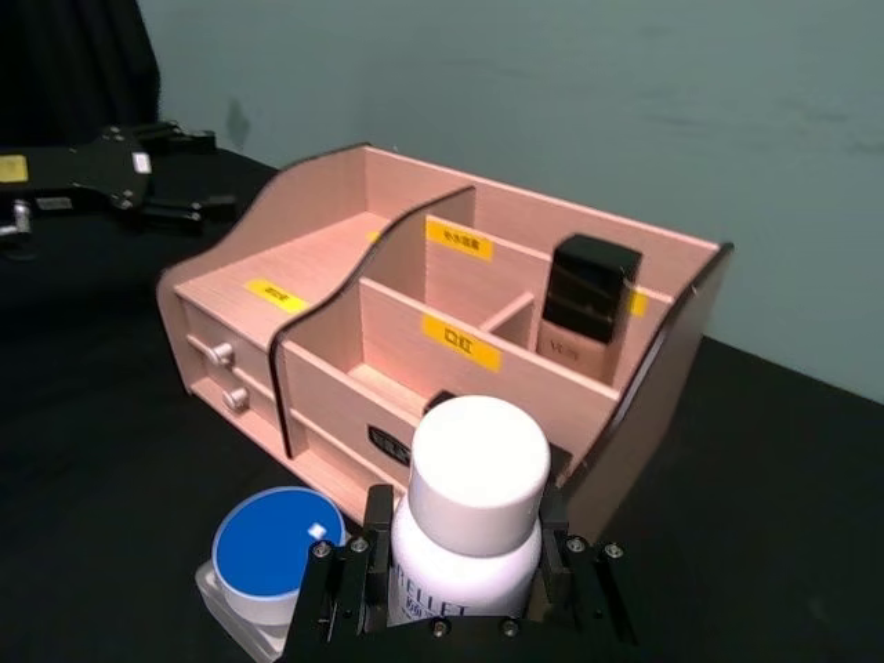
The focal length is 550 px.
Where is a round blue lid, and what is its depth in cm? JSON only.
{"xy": [276, 551], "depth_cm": 22.3}
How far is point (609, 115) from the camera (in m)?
0.453
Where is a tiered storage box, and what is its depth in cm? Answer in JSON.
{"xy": [332, 263], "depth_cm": 37.6}
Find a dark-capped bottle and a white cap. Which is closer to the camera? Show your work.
Dark-capped bottle: at (587, 310), depth ≈ 25.9 cm
White cap: at (478, 513), depth ≈ 12.2 cm
Depths: 12.2 < 25.9
Closer to the camera: white cap
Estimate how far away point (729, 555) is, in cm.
28.9
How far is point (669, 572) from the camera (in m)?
0.281
